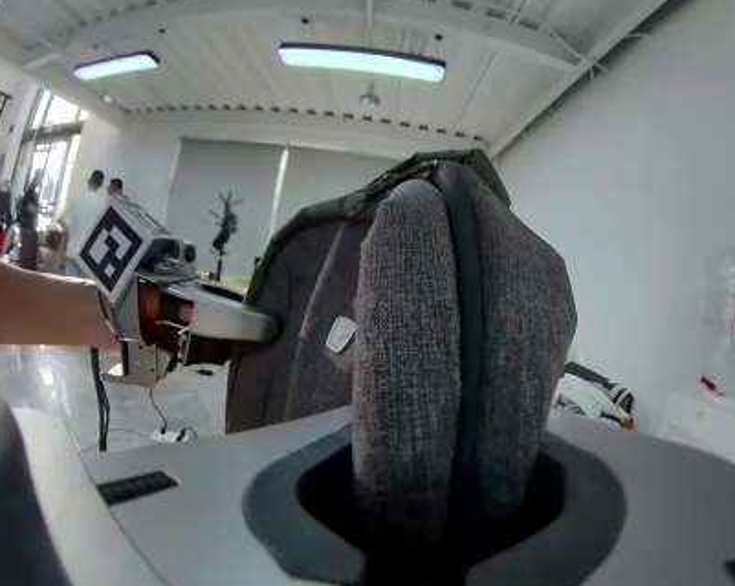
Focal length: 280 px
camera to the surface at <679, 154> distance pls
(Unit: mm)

It's 646 mm away.

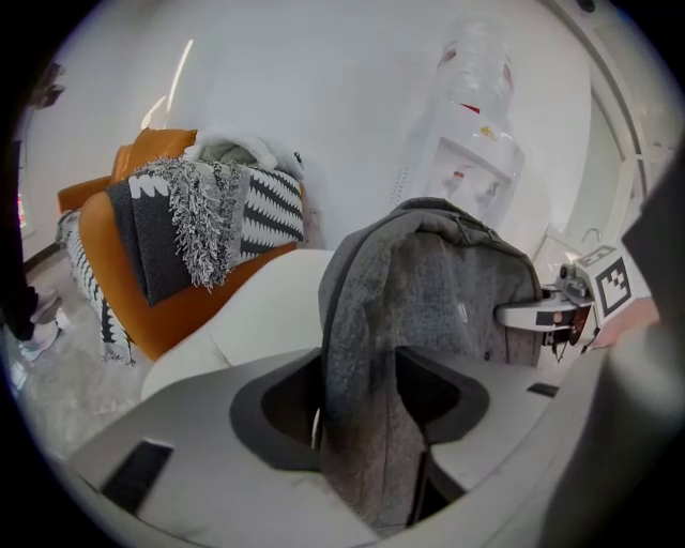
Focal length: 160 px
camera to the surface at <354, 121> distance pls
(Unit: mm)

It's 487 mm away.

